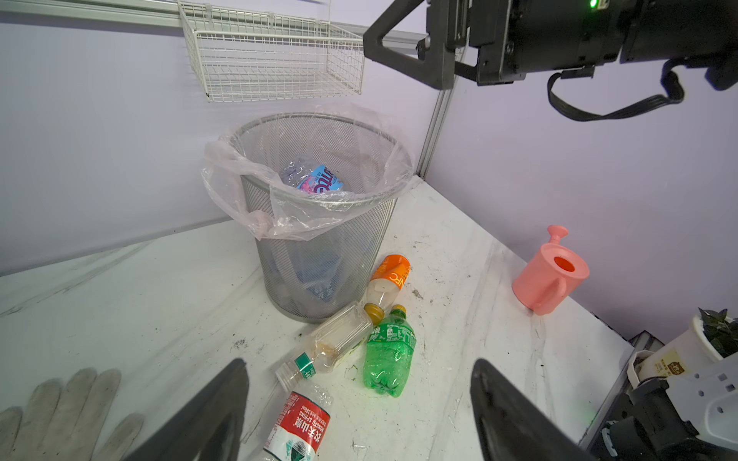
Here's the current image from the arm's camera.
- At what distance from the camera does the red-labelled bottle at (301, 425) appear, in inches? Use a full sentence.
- The red-labelled bottle at (301, 425) has a depth from the camera of 12.7 inches.
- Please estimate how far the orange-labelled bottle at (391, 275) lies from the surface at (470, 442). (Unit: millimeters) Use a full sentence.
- The real-world distance between the orange-labelled bottle at (391, 275) and the surface at (470, 442) is approximately 270 millimeters.
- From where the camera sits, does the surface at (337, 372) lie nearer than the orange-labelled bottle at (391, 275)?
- yes
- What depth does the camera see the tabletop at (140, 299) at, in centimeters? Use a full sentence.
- The tabletop at (140, 299) has a depth from the camera of 46.7 centimeters.
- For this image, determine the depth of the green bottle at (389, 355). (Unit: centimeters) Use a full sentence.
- The z-distance from the camera to the green bottle at (389, 355) is 41.5 centimeters.
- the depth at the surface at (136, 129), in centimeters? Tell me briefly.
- The depth of the surface at (136, 129) is 47.3 centimeters.
